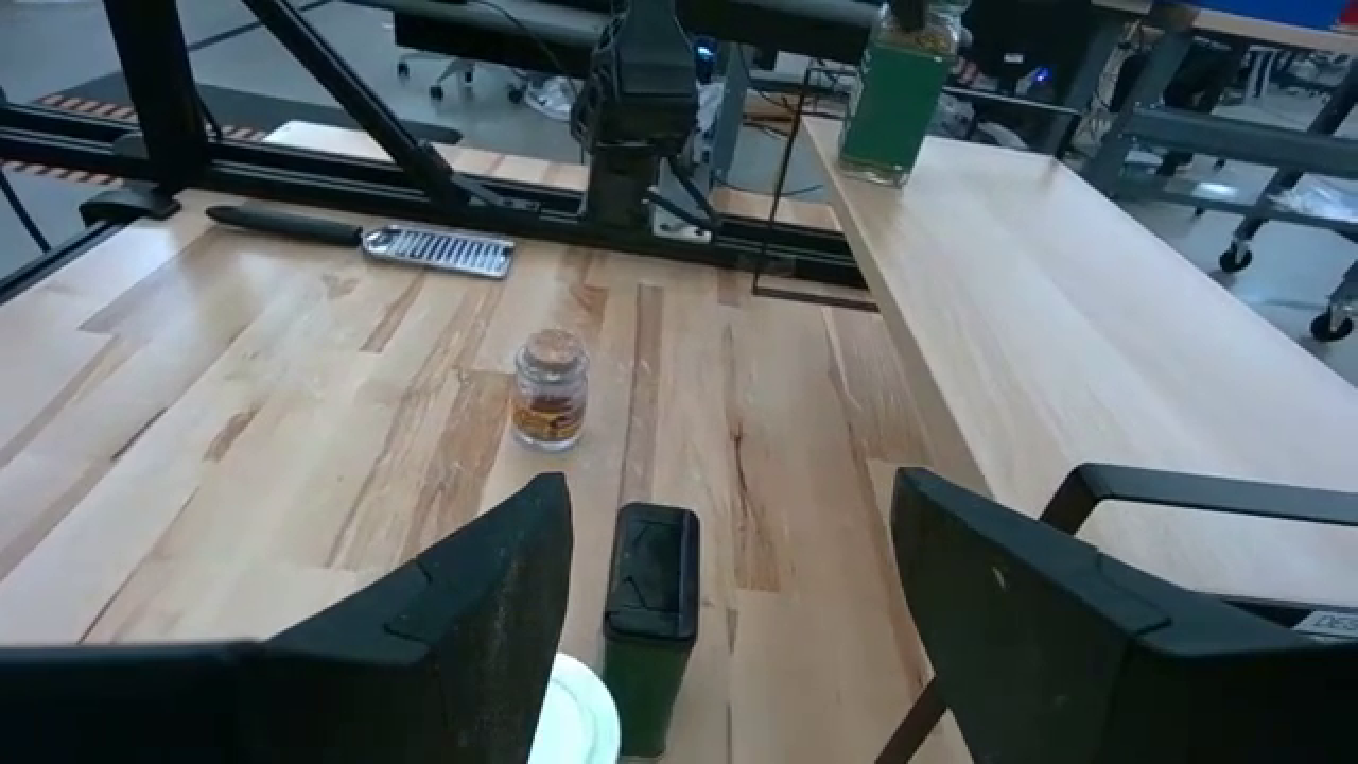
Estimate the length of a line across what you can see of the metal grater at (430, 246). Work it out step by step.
Actual span: about 11.7 cm
Edge pixels: (363, 236), (510, 260)
Apparent span = sqrt((510 - 363)^2 + (260 - 236)^2) = 149 px
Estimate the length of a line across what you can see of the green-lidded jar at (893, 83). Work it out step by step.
Actual span: about 4.5 cm
Edge pixels: (860, 73), (939, 97)
Apparent span = sqrt((939 - 860)^2 + (97 - 73)^2) = 83 px
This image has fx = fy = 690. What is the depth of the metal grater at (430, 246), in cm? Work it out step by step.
Depth = focal length * actual span / apparent span = 690 * 11.7 / 149 = 54.2 cm
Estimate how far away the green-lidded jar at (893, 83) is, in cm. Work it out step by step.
Depth = focal length * actual span / apparent span = 690 * 4.5 / 83 = 37.4 cm
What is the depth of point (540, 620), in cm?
8.5
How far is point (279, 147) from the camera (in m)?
0.62
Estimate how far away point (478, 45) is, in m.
0.89
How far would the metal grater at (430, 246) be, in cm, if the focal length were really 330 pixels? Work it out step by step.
Depth = focal length * actual span / apparent span = 330 * 11.7 / 149 = 25.9 cm
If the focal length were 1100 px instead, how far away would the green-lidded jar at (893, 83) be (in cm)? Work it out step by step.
Depth = focal length * actual span / apparent span = 1100 * 4.5 / 83 = 59.6 cm
